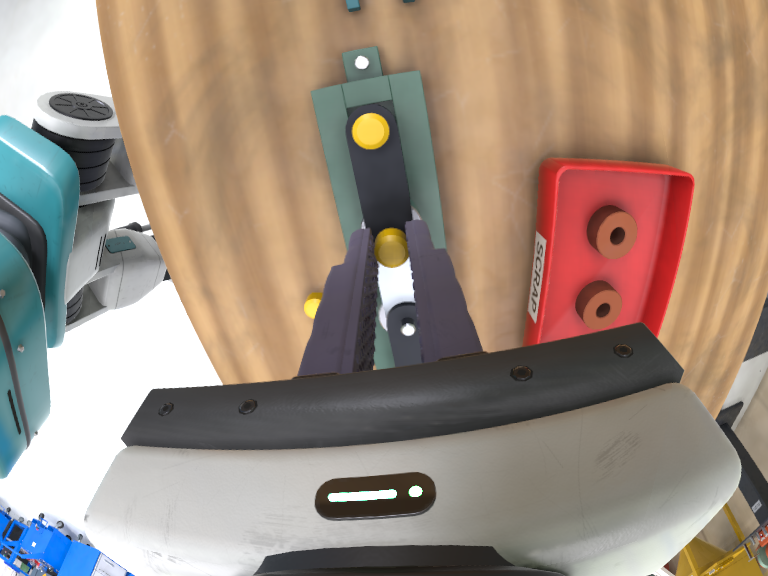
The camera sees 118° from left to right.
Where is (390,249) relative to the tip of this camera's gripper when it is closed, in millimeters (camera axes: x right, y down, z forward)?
(-1, 4, -11)

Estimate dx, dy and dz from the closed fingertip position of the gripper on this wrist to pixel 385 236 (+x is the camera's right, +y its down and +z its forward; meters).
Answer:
(-0.003, -0.003, -0.012)

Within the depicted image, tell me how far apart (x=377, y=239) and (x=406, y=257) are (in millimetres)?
18

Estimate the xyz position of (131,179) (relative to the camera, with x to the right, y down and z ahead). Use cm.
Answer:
(-37.9, -16.3, 45.7)

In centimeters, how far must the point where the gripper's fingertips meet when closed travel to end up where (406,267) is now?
3.4

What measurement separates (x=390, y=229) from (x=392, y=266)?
20mm

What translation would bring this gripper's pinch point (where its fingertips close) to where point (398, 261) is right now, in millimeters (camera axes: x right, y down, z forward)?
(3, 10, -7)

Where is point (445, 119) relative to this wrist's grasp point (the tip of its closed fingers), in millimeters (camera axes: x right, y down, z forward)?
(37, -90, 27)

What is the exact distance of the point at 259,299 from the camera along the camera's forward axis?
0.988ft

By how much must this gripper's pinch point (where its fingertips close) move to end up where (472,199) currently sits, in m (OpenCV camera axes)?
(0.060, -0.040, 0.053)

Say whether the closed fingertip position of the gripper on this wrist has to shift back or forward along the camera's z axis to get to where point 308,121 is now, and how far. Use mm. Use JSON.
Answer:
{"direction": "forward", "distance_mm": 28}

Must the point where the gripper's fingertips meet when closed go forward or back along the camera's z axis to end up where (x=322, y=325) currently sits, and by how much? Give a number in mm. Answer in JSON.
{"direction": "back", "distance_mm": 86}

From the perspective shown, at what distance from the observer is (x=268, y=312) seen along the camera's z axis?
1.008 ft

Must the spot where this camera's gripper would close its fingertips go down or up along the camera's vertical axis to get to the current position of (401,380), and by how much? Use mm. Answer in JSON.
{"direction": "down", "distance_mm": 43}

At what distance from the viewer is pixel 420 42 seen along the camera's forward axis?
208 millimetres

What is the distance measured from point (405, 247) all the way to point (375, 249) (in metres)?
0.016

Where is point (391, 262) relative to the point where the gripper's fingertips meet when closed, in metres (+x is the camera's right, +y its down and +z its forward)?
(0.000, 0.011, -0.007)

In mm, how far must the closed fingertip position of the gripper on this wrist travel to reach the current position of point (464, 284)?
107

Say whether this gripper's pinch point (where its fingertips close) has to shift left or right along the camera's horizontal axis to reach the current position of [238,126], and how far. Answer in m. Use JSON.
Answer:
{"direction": "left", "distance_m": 0.107}

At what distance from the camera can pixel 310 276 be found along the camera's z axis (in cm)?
29.1
